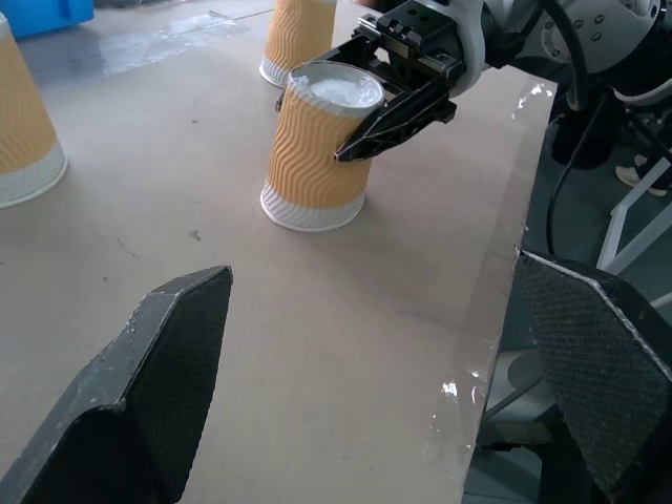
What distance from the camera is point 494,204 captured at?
345 mm

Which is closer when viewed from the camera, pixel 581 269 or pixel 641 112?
pixel 581 269

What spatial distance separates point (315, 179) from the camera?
0.250m

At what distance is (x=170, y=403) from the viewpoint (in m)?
0.068

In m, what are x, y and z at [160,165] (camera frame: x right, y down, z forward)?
(-0.120, -0.060, 0.281)

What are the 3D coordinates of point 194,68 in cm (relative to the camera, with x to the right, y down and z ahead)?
(-13.5, -17.6, 39.4)

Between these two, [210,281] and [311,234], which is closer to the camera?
[210,281]

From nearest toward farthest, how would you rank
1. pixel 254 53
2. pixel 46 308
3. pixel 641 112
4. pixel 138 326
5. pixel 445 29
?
pixel 138 326 < pixel 46 308 < pixel 445 29 < pixel 641 112 < pixel 254 53

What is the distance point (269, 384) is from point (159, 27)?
0.424 m

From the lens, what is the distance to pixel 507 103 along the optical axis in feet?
1.676

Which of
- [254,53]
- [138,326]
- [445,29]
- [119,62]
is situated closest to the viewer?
[138,326]

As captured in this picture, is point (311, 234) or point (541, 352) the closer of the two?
point (541, 352)

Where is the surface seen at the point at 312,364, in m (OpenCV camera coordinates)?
(-0.012, 0.054, 0.201)

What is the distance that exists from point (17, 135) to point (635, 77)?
379mm

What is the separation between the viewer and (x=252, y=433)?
0.171 meters

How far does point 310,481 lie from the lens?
0.163 meters

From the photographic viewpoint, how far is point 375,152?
24.0 cm

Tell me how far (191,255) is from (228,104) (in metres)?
0.185

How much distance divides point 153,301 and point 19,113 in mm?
207

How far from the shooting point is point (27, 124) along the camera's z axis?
0.217m

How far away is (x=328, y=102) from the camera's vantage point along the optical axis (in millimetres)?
221

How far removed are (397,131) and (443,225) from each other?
96 millimetres

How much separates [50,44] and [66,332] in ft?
1.026
